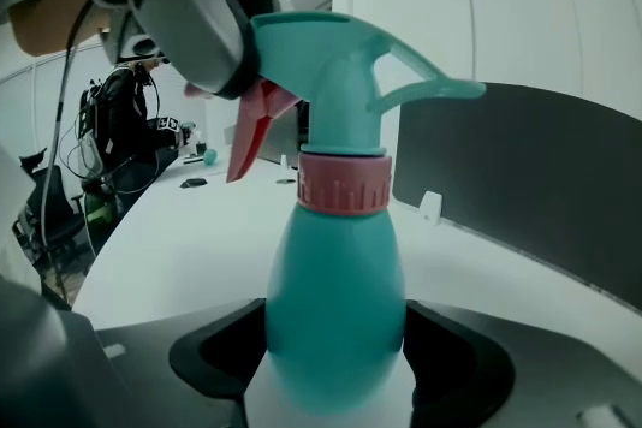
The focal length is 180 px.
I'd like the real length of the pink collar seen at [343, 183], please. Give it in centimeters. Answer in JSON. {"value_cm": 3.9}
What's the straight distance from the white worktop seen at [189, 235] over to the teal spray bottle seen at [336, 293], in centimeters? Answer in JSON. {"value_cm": 32.8}
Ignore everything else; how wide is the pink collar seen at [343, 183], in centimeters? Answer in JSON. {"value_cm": 2.3}
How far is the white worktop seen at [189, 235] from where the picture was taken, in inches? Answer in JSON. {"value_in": 10.5}
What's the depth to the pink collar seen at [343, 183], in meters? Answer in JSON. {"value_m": 0.067}
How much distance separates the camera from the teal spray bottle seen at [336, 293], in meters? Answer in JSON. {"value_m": 0.068}
